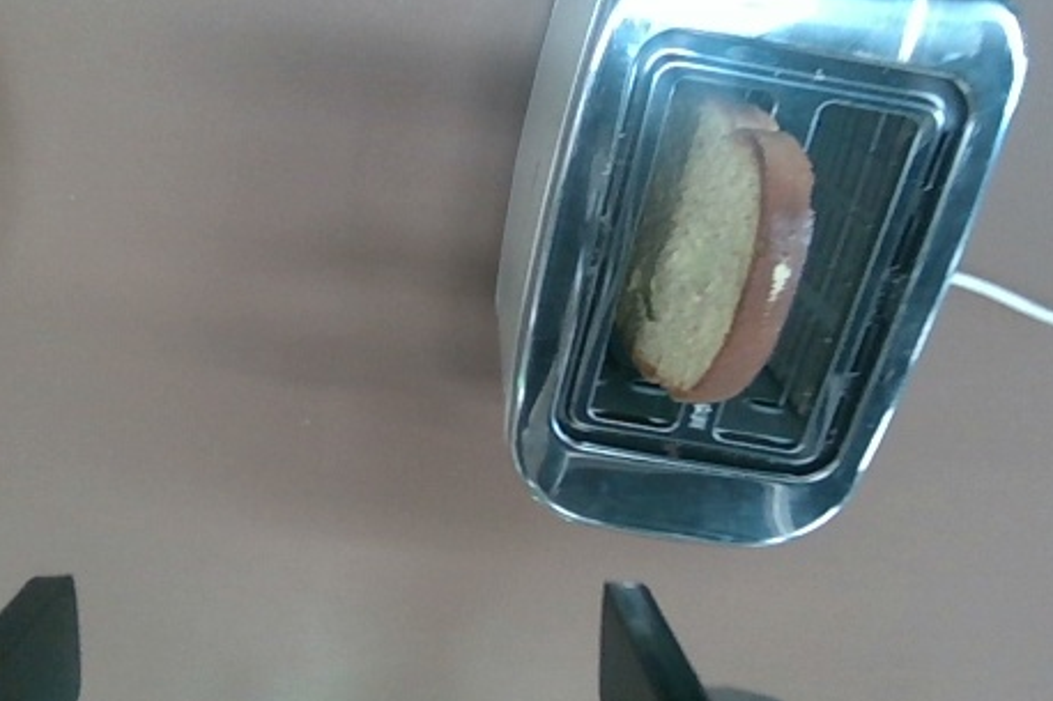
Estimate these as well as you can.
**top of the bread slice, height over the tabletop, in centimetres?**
About 23.3 cm.

